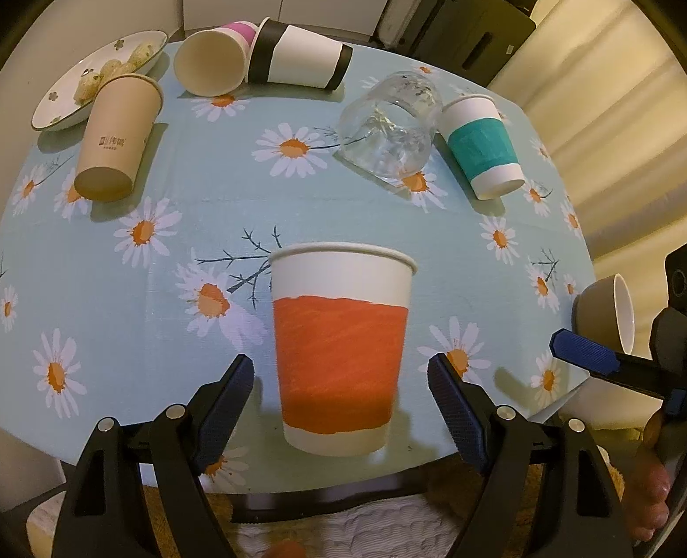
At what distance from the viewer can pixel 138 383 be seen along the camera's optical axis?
0.402 ft

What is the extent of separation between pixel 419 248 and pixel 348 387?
0.434ft

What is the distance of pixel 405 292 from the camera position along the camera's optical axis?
118 mm

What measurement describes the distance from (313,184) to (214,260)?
9.0cm

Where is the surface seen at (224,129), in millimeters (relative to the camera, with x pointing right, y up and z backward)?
(-101, 128, -189)

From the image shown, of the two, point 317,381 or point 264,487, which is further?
point 264,487

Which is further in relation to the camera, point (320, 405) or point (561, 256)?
point (561, 256)

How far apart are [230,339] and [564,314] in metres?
0.34

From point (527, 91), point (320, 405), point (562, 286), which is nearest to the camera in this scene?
point (320, 405)

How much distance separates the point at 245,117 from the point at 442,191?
18.9cm

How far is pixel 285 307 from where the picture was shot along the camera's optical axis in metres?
0.11

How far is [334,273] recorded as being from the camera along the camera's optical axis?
105mm

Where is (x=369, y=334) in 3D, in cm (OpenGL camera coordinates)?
(1.0, -2.2, -10.4)

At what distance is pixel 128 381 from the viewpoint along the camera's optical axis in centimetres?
12.0

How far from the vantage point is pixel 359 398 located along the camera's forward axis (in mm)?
99

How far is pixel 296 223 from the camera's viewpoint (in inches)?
7.10

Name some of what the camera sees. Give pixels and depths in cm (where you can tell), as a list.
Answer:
- teal cup (484, 146): 19.6 cm
- orange-banded white paper cup (339, 350): 10.2 cm
- black-banded cup (298, 54)
- tan cup (116, 139)
- pink cup (214, 61)
- snack plate (57, 107)

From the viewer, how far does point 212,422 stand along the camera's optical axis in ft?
0.22
